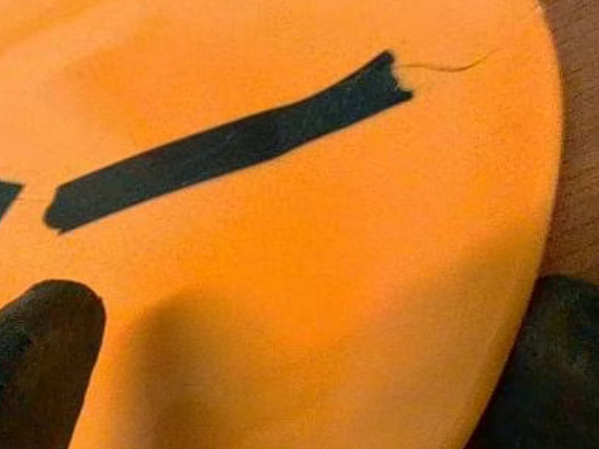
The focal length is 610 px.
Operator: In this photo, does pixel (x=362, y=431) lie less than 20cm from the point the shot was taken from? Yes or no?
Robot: yes
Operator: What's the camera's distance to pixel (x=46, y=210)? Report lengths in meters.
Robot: ~0.144m
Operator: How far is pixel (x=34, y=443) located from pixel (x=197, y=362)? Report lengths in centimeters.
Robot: ~3.9cm
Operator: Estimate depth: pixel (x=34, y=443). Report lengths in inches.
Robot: ~2.8in
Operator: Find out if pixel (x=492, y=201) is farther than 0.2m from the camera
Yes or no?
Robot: no
